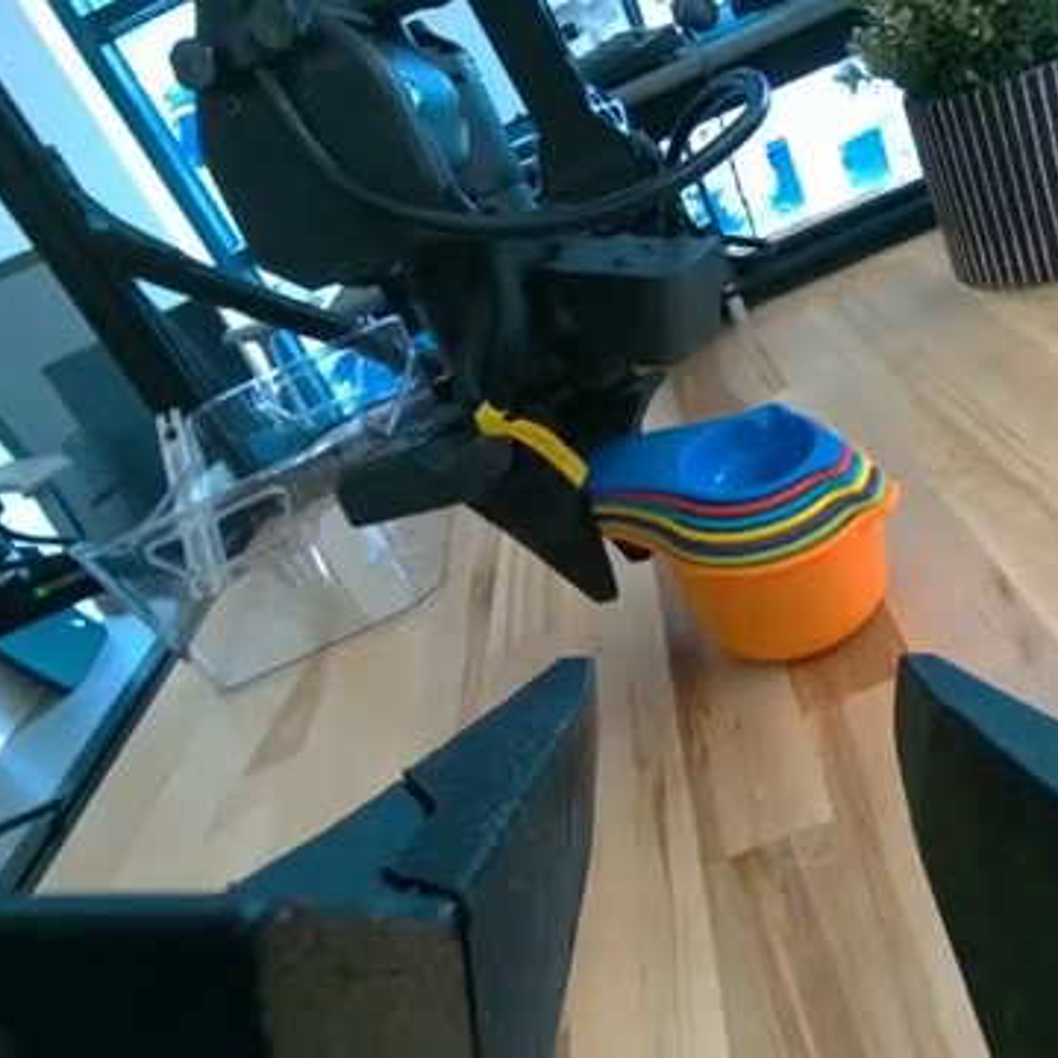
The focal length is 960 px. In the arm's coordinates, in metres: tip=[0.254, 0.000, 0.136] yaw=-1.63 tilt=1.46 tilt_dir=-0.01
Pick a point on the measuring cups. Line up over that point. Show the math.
Measuring cups: at (774, 536)
Going straight down, the gripper lands: below the image
Gap right in the image ≈ -0.009 m
Gap up in the image ≈ 0.203 m
Image right, in the arm's axes = (cos(yaw), sin(yaw)) = (cos(-1.63), sin(-1.63)) = (-0.059, -0.998)
Image up, in the arm's axes = (-sin(yaw), cos(yaw)) = (0.998, -0.059)
Move = gap right * image right + gap up * image up = -0.009 * (-0.059, -0.998) + 0.203 * (0.998, -0.059) = (0.203, -0.003) m
Goal = tip + move = (0.254, 0.000) + (0.203, -0.003) = (0.457, -0.003) m
Length of the move = sqrt(0.203^2 + (-0.003)^2) = 0.203 m
Lined up to begin with (within 0.02 m)? 0.203 >= 0.02, so no
